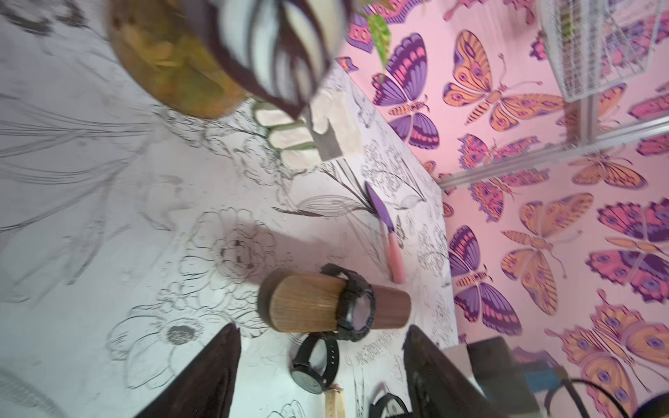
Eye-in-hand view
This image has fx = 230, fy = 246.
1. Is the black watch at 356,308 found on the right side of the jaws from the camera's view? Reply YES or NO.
YES
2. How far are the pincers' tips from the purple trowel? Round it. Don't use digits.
forty-two centimetres
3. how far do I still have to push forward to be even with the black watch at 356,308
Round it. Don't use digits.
eleven centimetres
